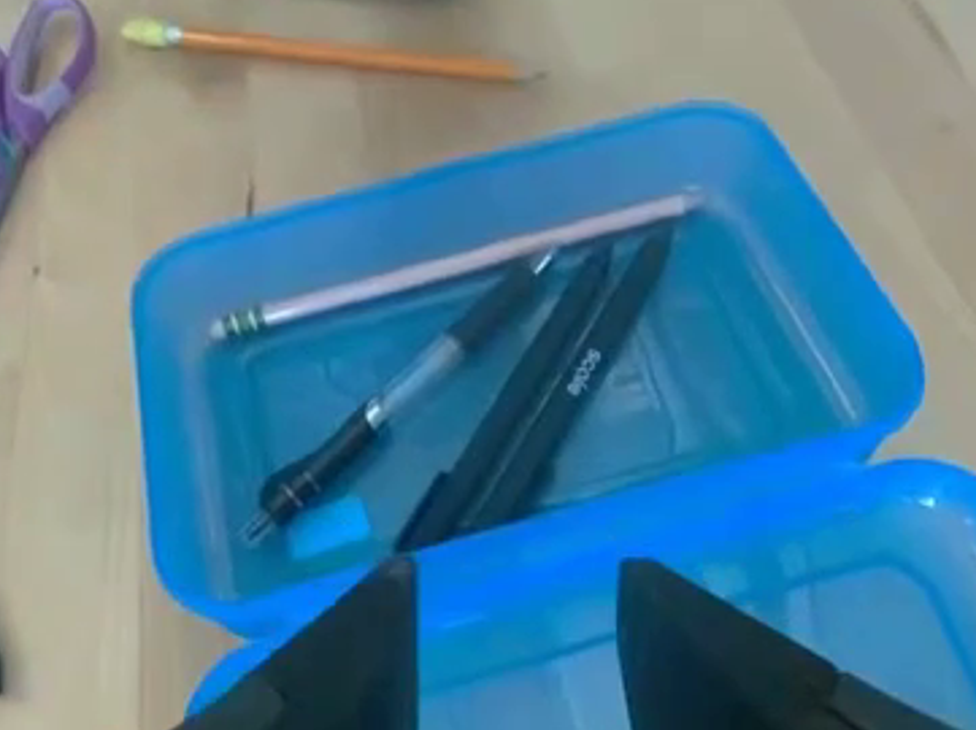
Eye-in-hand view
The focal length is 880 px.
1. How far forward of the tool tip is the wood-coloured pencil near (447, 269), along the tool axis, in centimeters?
About 22.8 centimeters along the axis.
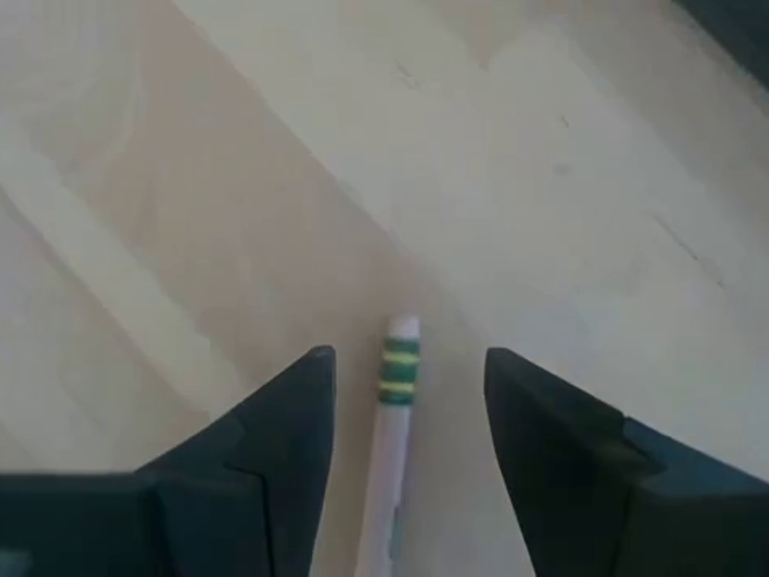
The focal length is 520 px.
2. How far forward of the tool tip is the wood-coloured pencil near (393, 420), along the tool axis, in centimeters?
About 0.6 centimeters along the axis.
